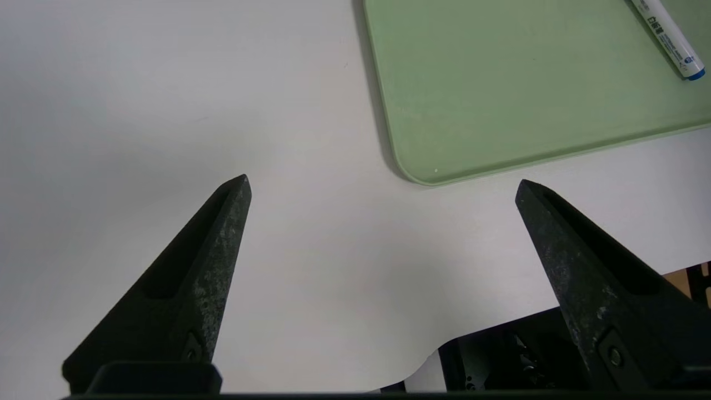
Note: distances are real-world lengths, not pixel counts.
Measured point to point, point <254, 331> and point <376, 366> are 110 mm apart.
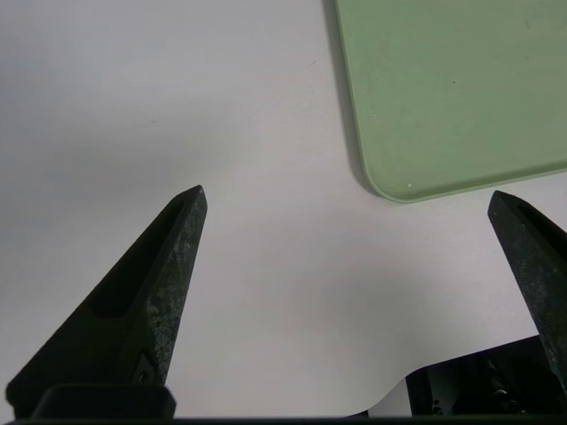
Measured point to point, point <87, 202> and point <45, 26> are 122 mm apart.
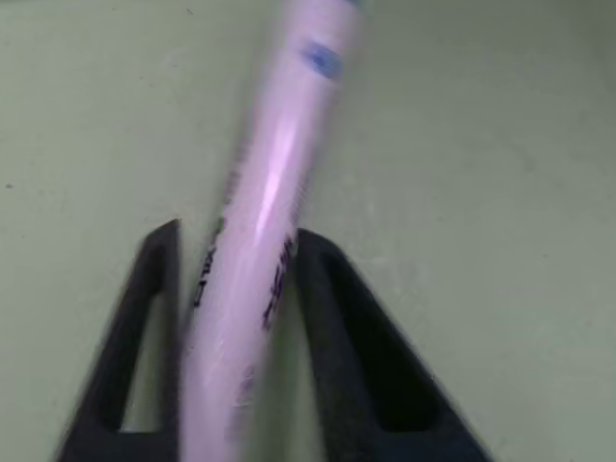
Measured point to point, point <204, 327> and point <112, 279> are 34 mm apart.
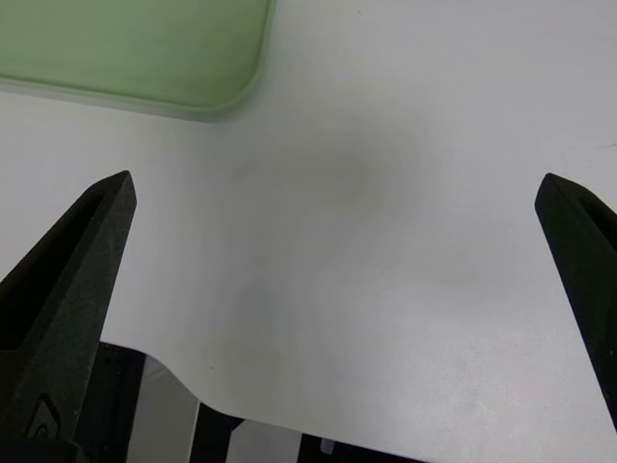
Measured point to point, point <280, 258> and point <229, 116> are 88 mm apart.
